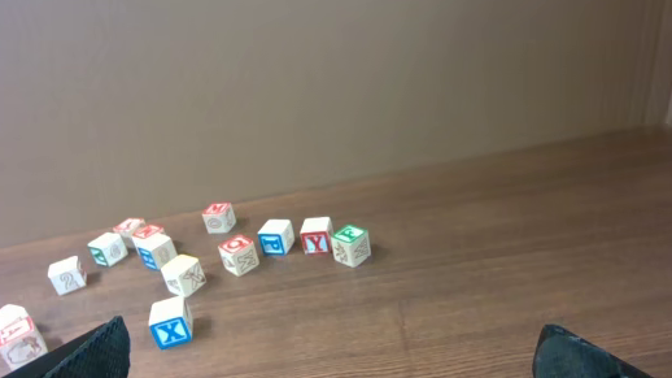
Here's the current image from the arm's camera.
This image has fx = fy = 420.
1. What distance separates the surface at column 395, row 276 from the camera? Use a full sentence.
The depth of the surface at column 395, row 276 is 16.2 inches.
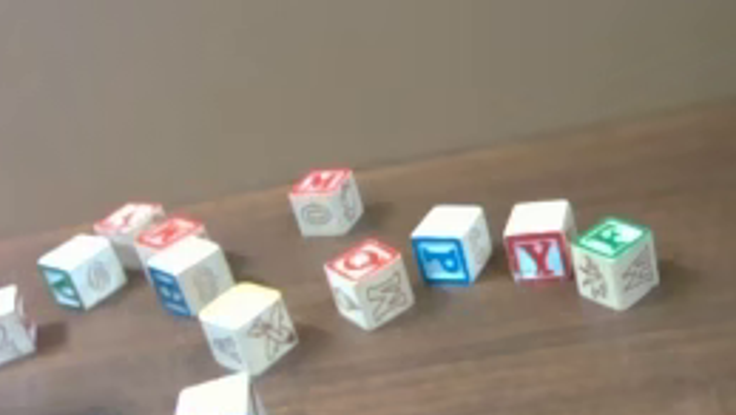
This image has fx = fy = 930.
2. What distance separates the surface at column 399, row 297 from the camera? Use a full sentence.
The depth of the surface at column 399, row 297 is 18.8 inches.
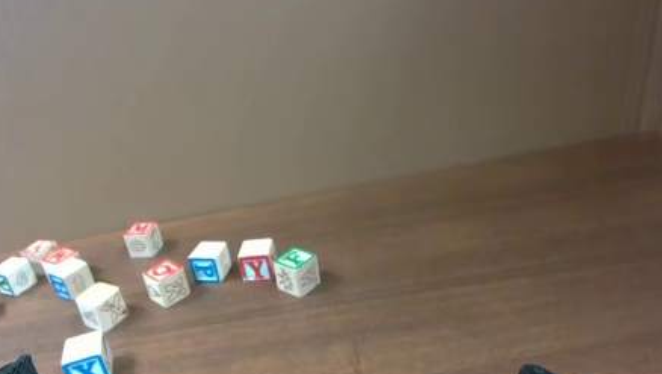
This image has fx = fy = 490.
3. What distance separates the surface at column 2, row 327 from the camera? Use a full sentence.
The depth of the surface at column 2, row 327 is 17.2 inches.
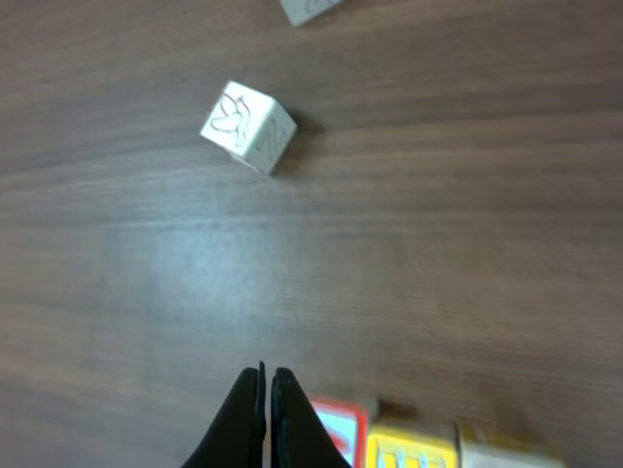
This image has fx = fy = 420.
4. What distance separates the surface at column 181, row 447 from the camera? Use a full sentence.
The depth of the surface at column 181, row 447 is 8.1 inches.
